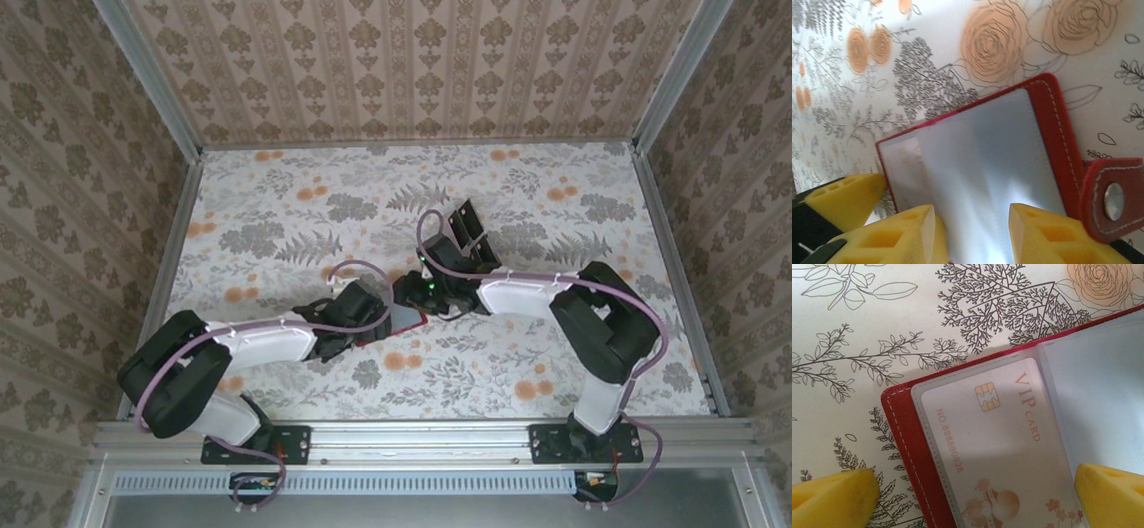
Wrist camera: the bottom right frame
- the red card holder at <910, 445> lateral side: Left.
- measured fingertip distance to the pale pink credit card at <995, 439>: 0.7 inches.
